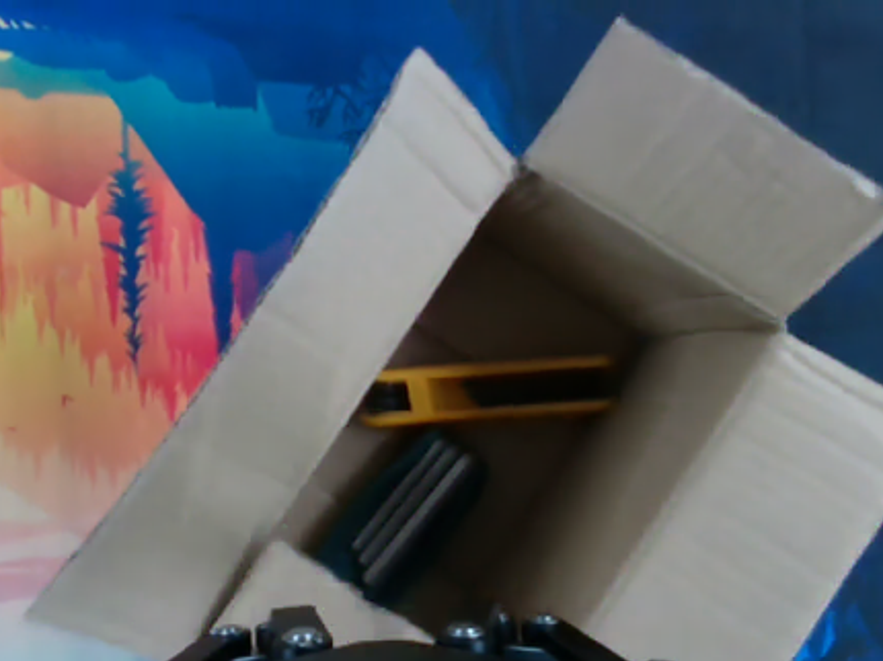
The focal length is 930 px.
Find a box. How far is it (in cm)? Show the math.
Position in the image: (672, 524)
Edges: (275, 282), (806, 633)
Span in pixels = √((806 − 275)² + (633 − 282)²) = 637 px
Actual span ≈ 19.9 cm
Distance from the camera = focal length × actual span ÷ span in pixels = 930 × 19.9 ÷ 637 = 29.1 cm
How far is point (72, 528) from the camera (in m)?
0.435
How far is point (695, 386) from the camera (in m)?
0.354
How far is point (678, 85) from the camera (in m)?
0.275
